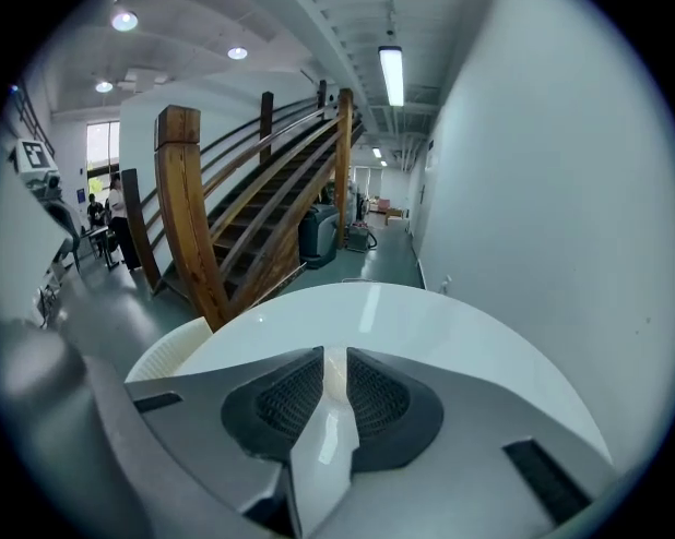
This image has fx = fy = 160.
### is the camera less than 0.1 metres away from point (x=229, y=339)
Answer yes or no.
No.

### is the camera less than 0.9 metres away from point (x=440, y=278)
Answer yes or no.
No.

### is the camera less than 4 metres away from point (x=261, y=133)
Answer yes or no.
Yes.

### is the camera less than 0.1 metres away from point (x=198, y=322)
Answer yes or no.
No.

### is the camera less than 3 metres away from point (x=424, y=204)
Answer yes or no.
Yes.

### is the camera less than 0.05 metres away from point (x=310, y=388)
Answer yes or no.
No.

